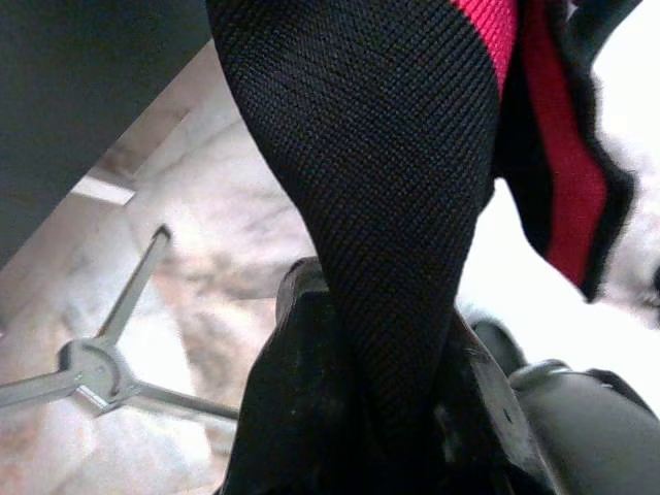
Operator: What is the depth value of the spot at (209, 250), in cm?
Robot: roughly 74.7 centimetres
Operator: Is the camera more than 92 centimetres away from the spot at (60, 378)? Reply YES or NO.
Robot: NO
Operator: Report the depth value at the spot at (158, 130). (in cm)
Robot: roughly 79.9 centimetres
